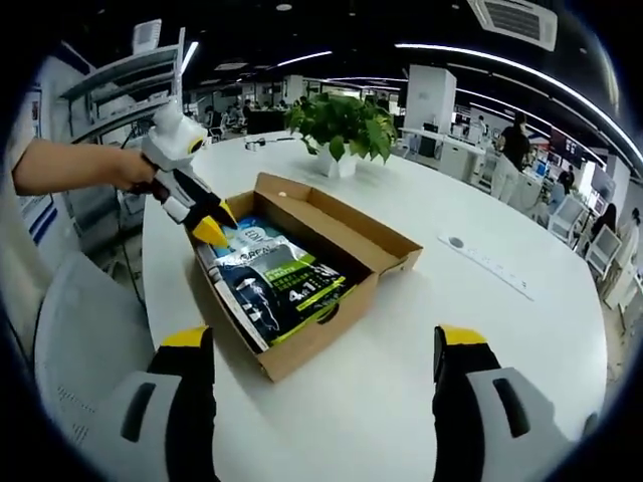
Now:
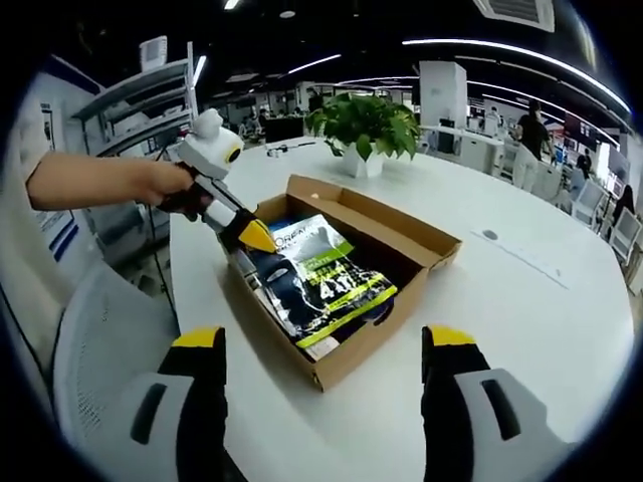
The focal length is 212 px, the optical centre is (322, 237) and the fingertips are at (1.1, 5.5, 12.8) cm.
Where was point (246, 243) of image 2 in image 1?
[200, 238]
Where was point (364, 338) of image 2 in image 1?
[312, 336]
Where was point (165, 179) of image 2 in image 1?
[131, 169]
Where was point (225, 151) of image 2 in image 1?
[185, 146]
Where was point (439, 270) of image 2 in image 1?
[394, 275]
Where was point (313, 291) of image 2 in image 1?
[272, 288]
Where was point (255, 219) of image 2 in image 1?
[207, 216]
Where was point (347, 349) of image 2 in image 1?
[293, 345]
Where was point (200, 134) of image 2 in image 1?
[161, 128]
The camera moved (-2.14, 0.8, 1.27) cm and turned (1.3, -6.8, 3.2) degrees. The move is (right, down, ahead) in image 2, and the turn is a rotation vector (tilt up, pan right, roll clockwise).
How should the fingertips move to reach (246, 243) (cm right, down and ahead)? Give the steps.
Same point in image 1: (200, 238)
Lens distortion: significant, but it mostly cancels in the depth
Corrected for the turn = (200, 238) rotated by (-1.3, 6.8, -3.2) degrees = (232, 248)
Disparity in x = 232 − 246 = -14 px
Pixels from centre = 232 − 322 = -90 px
Depth = (focal length × move right − pixels from centre × move ahead) ÷ disparity = (212 × (-2.14) − (-90) × 1.27) ÷ (-14) = (-453.68 − (-114.3)) ÷ (-14) = -339.38 ÷ (-14) = 24.2 cm
Right of the camera ≈ -9.1 cm
Down from the camera ≈ 0.7 cm
From the fingertips = (right, down, depth) − fingertips = (-9.1, 0.7, 24.2) − (1.1, 5.5, 12.8) = (-10.2, -4.8, 11.4) cm
Would the fingertips close on that exact spot? no
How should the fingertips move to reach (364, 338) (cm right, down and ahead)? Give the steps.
Same point in image 1: (312, 336)
Lens distortion: too large to triangulate
Estimated depth ≈ 16.8 cm
Right of the camera ≈ 3.6 cm
Down from the camera ≈ 8.9 cm
From the fingertips = (right, down, depth) − fingertips = (3.6, 8.9, 16.8) − (1.1, 5.5, 12.8) = (2.5, 3.4, 4.0) cm
Would the fingertips close on that exact spot? no
